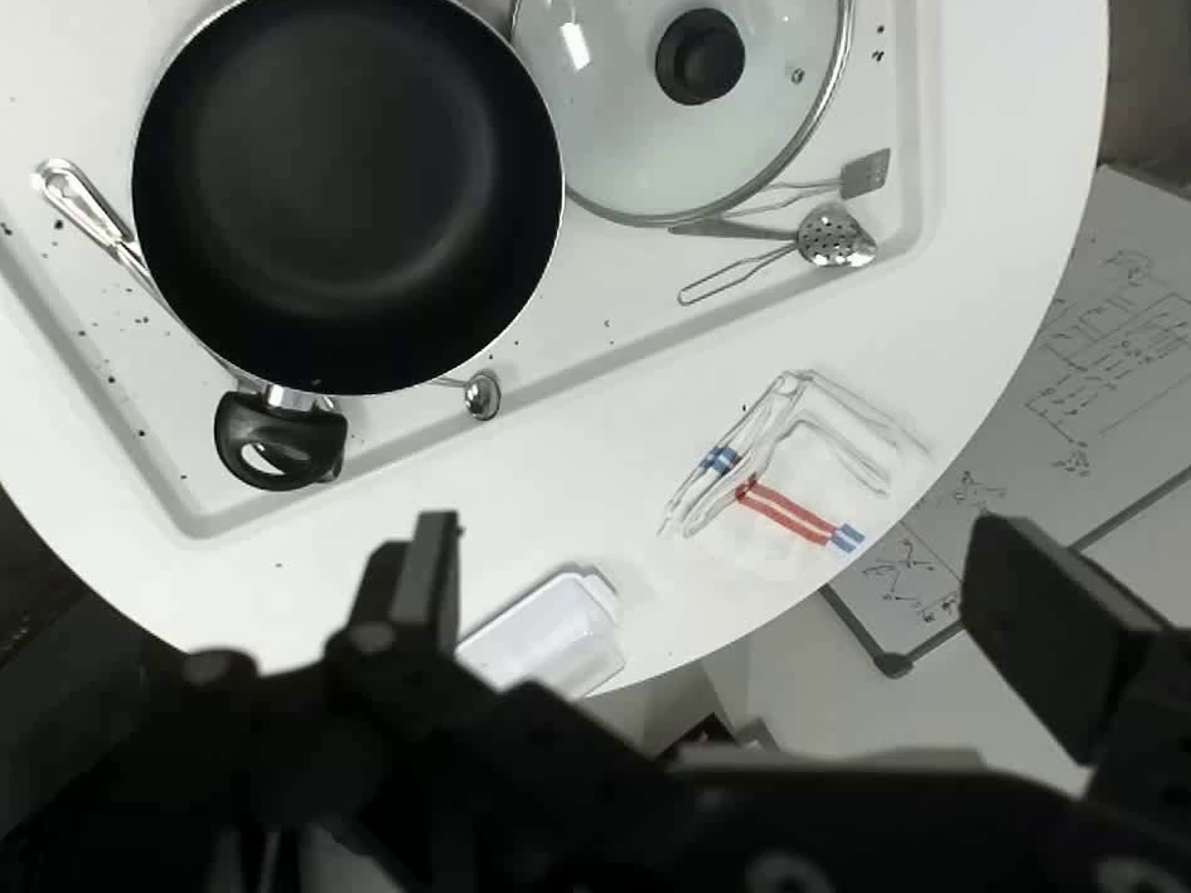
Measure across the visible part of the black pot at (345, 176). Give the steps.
Physical size ≈ 25.1 cm
Edge pixels: (182, 322), (508, 47)
Apparent size = √((508 − 182)² + (322 − 47)²) = 426 px
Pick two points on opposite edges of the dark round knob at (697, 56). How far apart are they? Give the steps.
Physical size ≈ 5.6 cm
Edge pixels: (657, 71), (741, 41)
Apparent size = √((741 − 657)² + (71 − 41)²) = 89 px
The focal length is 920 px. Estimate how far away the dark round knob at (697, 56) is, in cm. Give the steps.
Distance = focal length × physical size ÷ apparent size = 920 × 5.6 ÷ 89 = 57.9 cm
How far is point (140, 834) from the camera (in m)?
0.084
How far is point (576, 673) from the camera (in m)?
0.944
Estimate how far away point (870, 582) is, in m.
1.455
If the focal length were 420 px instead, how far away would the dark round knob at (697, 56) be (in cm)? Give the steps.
Distance = focal length × physical size ÷ apparent size = 420 × 5.6 ÷ 89 = 26.4 cm
